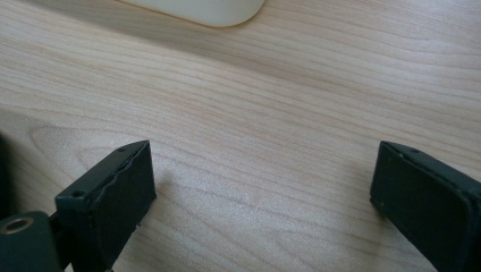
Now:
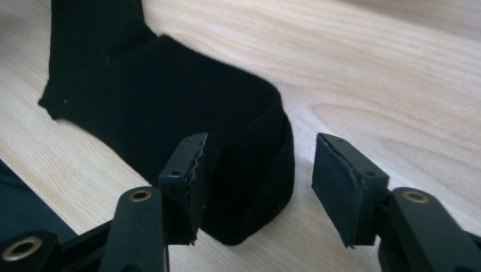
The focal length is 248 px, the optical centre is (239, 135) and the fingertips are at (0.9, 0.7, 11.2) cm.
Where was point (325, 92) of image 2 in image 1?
[97, 133]
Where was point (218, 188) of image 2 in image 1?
out of view
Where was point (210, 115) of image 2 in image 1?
out of view
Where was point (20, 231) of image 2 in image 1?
out of view
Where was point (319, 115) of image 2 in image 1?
[84, 161]
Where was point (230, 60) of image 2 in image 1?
out of view
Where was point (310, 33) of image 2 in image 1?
[94, 68]
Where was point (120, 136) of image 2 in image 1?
out of view
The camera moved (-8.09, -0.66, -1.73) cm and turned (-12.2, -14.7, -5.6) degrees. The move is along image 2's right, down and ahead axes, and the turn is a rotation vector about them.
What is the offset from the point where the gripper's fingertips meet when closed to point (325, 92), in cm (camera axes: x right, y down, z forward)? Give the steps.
Match in image 1: (97, 133)
Lens distortion: small
Corrected for the turn = (97, 133) rotated by (12.2, 14.7, 5.6) degrees = (173, 72)
Disparity in x = 173 - 325 = -152 px
Pixels from centre = 173 - 239 = -66 px
Depth = (focal length · move right - pixels from centre · move ahead) / disparity = (248 · (-8.09) - (-66) · (-1.73)) / (-152) = (-2006.32 - 114.18) / (-152) = -2120.5 / (-152) = 14.0 cm
Right of the camera = (x - centre x) · depth / focal length = (325 - 239) · 14.0 / 248 = 4.9 cm
Down from the camera = (y - centre y) · depth / focal length = (92 - 135) · 14.0 / 248 = -2.4 cm
Offset = (right, down, depth) - fingertips = (4.9, -2.4, 14.0) - (0.9, 0.7, 11.2) = (4.0, -3.1, 2.8) cm
Would the fingertips close on that exact spot? no
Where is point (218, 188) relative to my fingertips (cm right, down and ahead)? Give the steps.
Match in image 1: out of view, so can't triangulate
Depth by eye ≈ 11.5 cm
Right of the camera = (x - centre x) · depth / focal length = (218 - 239) · 11.5 / 248 = -1.0 cm
Down from the camera = (y - centre y) · depth / focal length = (188 - 135) · 11.5 / 248 = 2.5 cm
Offset = (right, down, depth) - fingertips = (-1.0, 2.5, 11.5) - (0.9, 0.7, 11.2) = (-1.9, 1.8, 0.3) cm
Would the fingertips close on that exact spot? no
